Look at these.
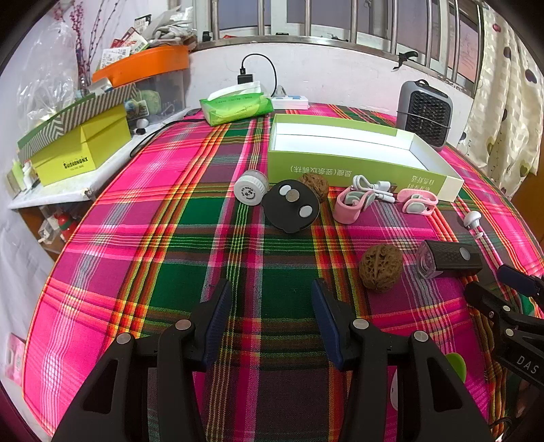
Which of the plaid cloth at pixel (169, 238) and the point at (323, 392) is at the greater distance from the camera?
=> The plaid cloth at pixel (169, 238)
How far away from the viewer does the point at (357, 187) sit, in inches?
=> Approximately 6.6 inches
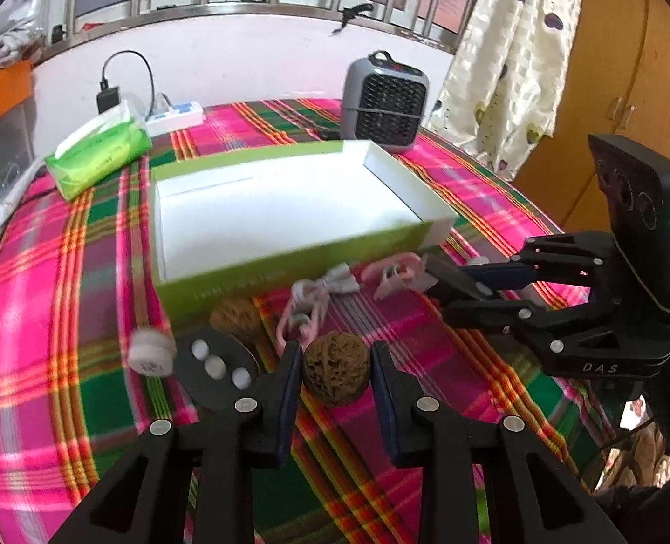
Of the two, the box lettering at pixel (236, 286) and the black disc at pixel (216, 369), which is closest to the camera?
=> The black disc
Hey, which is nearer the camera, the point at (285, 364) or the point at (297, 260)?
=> The point at (285, 364)
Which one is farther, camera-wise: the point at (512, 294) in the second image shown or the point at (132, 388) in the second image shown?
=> The point at (512, 294) in the second image shown
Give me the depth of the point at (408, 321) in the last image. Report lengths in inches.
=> Approximately 7.6 inches
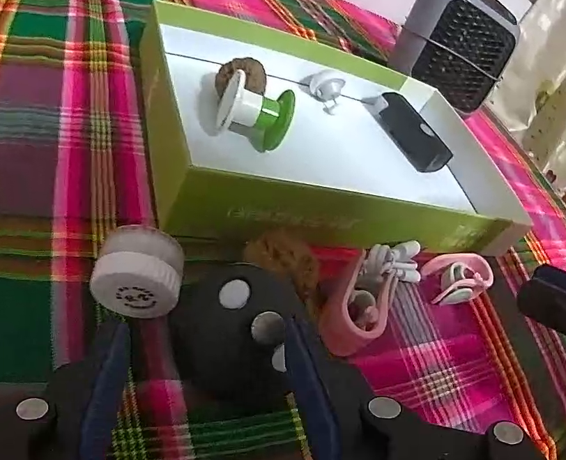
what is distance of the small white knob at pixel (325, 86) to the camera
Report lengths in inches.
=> Approximately 10.9 inches
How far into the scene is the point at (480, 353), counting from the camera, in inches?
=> Approximately 8.1 inches
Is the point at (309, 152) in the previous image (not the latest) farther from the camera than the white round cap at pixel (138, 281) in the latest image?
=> Yes
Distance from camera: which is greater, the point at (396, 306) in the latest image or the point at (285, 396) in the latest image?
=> The point at (396, 306) in the latest image
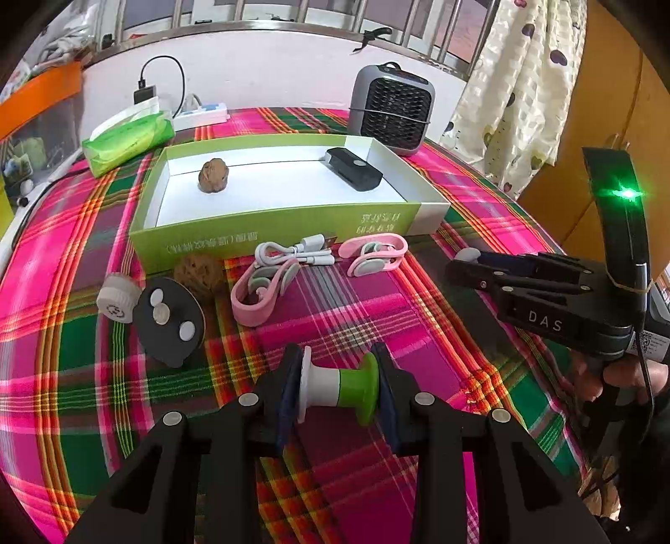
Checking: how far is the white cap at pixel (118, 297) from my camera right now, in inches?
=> Approximately 4.0 inches
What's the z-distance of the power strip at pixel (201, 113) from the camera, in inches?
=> Approximately 12.7 inches
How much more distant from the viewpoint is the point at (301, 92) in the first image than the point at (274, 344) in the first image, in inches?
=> Approximately 17.1 inches
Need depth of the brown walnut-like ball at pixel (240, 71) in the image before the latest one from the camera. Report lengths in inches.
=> Approximately 7.8 inches
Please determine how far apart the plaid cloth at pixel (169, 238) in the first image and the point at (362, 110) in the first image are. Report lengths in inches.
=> Approximately 24.5 inches
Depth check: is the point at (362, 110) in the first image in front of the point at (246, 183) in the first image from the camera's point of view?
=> No
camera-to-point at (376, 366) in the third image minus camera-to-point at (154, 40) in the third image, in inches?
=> Approximately -1.1 inches
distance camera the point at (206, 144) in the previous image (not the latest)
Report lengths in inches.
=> Approximately 8.0 inches
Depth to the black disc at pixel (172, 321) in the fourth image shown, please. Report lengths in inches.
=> Approximately 4.3 inches
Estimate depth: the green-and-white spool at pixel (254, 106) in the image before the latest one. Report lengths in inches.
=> Approximately 7.9 inches
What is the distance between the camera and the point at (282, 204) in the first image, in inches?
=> Approximately 6.4 inches
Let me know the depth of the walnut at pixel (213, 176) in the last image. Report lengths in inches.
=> Approximately 7.5 inches
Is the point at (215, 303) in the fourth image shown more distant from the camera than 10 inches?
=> No
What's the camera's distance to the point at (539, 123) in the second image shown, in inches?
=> Approximately 25.0 inches
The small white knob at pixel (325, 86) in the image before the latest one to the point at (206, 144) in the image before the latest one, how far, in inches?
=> Approximately 4.5 inches
